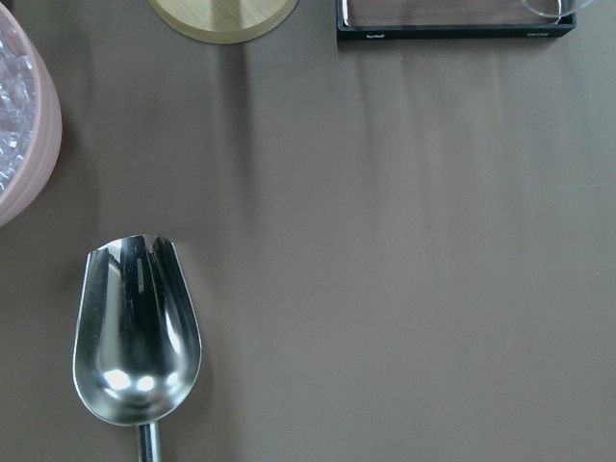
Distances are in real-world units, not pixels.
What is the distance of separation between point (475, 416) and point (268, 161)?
28.5cm

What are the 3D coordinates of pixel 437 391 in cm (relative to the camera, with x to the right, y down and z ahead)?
(11.0, 13.9, 38.3)

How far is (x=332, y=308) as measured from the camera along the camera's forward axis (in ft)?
1.260

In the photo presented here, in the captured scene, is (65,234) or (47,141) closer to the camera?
(47,141)

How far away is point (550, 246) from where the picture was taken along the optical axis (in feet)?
1.296

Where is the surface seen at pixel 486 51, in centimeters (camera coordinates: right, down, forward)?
(16.2, -16.2, 40.5)

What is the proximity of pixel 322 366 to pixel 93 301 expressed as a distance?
193 millimetres

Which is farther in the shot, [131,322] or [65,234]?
[65,234]

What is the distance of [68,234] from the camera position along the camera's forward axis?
37.9cm

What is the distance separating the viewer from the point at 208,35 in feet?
1.275

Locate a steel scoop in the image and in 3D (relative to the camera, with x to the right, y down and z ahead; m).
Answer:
(137, 337), at (-0.134, 0.084, 0.347)

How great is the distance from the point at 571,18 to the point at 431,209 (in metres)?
0.212

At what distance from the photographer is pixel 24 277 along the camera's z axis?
1.232 feet

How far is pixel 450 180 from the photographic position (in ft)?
1.298

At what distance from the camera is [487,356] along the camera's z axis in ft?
1.268

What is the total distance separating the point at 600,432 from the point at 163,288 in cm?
39.4

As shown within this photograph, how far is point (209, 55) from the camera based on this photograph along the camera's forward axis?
0.395 m
